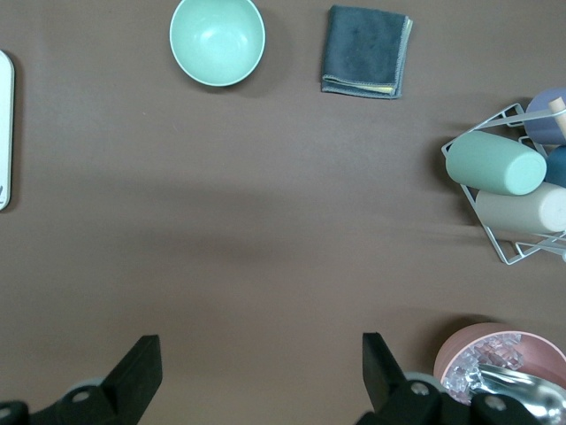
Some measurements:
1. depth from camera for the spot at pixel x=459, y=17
20.8 inches
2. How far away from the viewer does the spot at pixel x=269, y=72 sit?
21.4 inches
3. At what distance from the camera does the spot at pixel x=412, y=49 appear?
21.1 inches
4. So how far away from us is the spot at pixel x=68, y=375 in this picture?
24.4 inches
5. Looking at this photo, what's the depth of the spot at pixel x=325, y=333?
23.6 inches
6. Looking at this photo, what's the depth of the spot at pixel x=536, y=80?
21.2 inches
